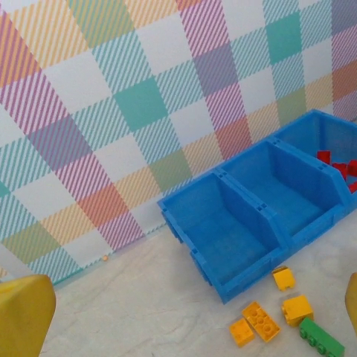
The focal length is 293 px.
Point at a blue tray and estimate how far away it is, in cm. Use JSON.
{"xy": [283, 231], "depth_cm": 52.3}
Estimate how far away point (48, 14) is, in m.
0.457
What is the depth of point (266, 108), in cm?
72.0
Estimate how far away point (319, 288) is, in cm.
51.1
